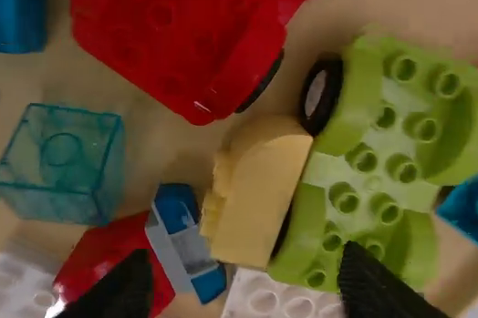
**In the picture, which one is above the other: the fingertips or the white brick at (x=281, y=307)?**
In the picture, the fingertips are above the white brick at (x=281, y=307).

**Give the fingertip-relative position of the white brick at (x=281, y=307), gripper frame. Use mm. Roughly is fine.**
About 15 millimetres to the right, 54 millimetres down and 29 millimetres forward.

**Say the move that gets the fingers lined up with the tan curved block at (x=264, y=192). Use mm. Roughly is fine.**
Roughly 6 millimetres to the right and 6 millimetres up.

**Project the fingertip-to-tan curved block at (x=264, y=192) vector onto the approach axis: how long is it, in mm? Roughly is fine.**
24 millimetres.

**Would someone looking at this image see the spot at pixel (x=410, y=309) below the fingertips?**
Yes.

